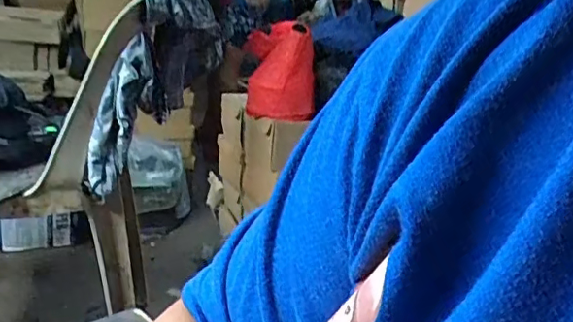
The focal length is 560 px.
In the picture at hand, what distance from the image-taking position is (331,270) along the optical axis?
0.225 metres

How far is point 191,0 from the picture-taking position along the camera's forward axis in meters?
0.946

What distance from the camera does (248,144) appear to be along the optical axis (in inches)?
47.04

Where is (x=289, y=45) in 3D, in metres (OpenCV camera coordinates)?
(0.007, -0.223, 1.085)

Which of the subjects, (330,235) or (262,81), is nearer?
(330,235)

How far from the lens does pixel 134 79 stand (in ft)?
3.267

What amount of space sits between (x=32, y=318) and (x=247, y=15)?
1303 millimetres

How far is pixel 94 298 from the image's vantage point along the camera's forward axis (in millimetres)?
1284

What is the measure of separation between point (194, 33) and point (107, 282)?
51.3 centimetres

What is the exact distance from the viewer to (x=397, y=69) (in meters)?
0.213

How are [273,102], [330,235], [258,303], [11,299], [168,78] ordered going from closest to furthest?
[330,235] → [258,303] → [168,78] → [273,102] → [11,299]

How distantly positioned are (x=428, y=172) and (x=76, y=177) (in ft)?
3.103

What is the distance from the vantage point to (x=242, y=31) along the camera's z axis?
86.23 inches

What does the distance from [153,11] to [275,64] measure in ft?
0.846

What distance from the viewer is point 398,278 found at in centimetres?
16.5

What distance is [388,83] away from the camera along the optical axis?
212mm

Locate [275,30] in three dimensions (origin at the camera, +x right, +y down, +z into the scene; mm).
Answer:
(-21, -248, 1070)

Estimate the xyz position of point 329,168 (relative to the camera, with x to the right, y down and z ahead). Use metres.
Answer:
(0.017, 0.003, 0.227)

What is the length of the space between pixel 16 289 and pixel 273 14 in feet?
4.721

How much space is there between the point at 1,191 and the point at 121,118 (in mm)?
234

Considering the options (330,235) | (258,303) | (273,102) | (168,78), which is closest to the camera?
(330,235)

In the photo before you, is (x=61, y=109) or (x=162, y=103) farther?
(x=61, y=109)

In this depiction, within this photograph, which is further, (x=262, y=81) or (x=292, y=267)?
(x=262, y=81)
